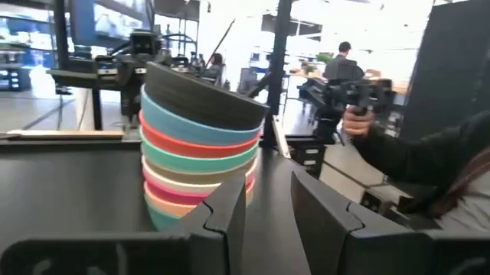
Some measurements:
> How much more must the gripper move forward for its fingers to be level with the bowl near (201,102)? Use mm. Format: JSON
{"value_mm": 148}
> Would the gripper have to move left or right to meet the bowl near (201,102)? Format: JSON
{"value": "left"}
